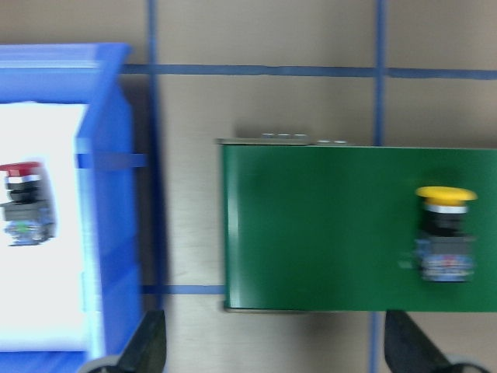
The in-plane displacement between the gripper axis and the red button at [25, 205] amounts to 23.3 cm left and 1.9 cm up.
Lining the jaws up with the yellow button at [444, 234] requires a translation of 15.3 cm right and 0.1 cm up.
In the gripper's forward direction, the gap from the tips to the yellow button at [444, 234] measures 15.2 cm.
